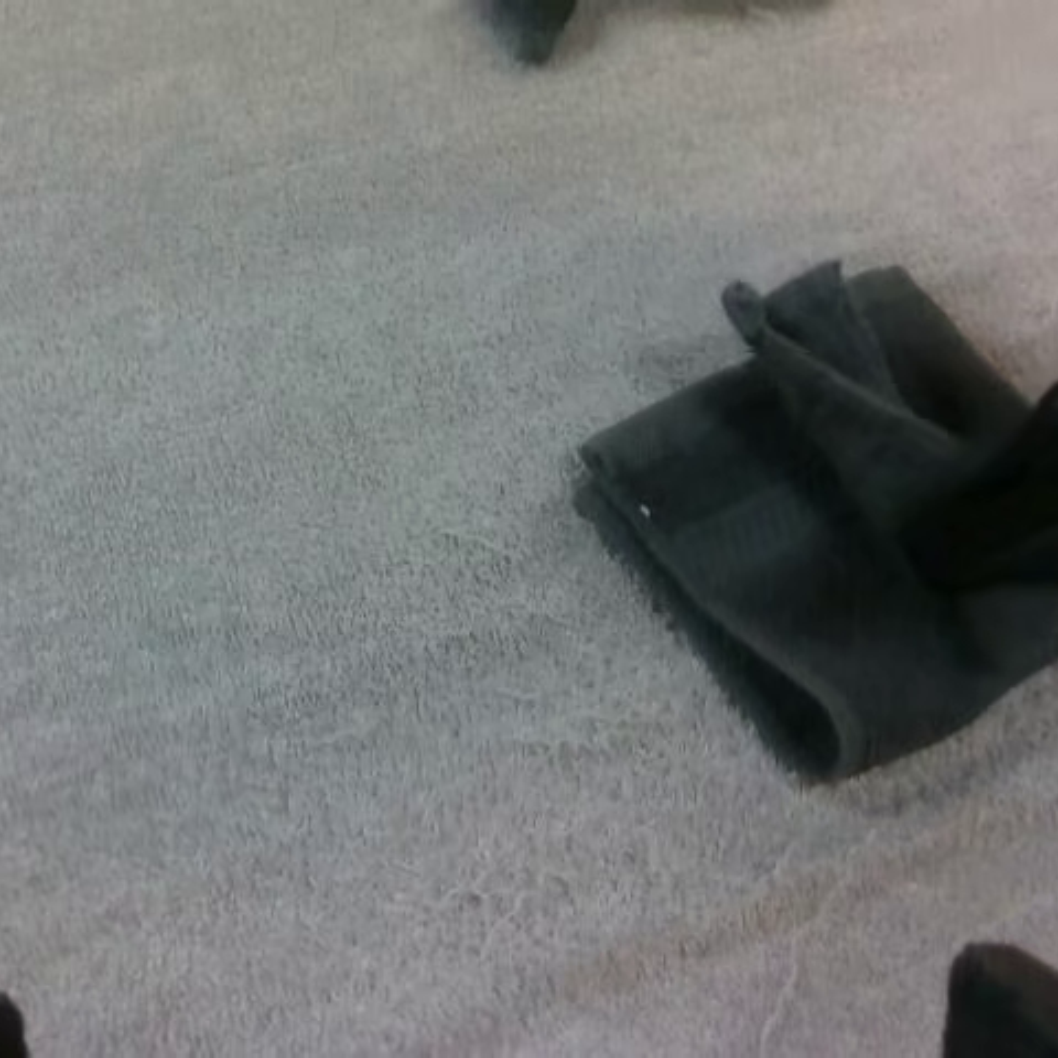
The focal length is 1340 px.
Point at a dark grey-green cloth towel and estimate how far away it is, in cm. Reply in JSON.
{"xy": [757, 494], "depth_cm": 43.1}
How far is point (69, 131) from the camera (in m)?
0.462
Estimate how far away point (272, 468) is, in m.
0.424
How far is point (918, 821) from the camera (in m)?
0.415
